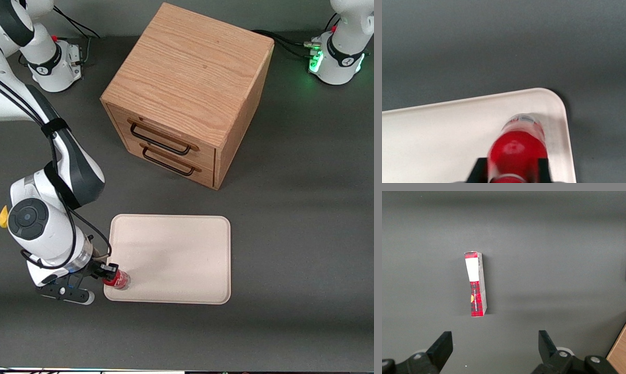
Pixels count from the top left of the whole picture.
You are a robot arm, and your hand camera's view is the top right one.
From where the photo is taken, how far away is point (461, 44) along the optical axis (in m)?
0.333

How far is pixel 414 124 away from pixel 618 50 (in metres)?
0.292

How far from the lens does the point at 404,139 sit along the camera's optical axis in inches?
13.66

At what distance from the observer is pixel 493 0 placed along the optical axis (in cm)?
32.5

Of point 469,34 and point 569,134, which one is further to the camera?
point 469,34

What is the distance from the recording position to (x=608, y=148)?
0.971 ft

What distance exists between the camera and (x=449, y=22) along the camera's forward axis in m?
0.336

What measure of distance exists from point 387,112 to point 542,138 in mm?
244

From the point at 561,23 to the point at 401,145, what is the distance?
0.277 m

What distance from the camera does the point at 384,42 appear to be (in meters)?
0.354

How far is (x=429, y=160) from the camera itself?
0.340 metres

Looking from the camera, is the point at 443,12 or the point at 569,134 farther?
the point at 443,12

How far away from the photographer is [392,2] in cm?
35.2

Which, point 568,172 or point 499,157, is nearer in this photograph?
point 499,157

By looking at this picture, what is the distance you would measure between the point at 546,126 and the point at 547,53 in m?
0.096

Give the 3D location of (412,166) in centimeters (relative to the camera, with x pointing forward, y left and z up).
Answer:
(34.4, 12.6, -10.5)

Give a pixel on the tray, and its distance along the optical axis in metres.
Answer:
(402,145), 0.347 metres

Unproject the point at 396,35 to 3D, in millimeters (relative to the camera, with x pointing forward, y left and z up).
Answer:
(351, 151, 79)

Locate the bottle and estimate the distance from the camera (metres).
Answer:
[517, 154], 0.152 metres
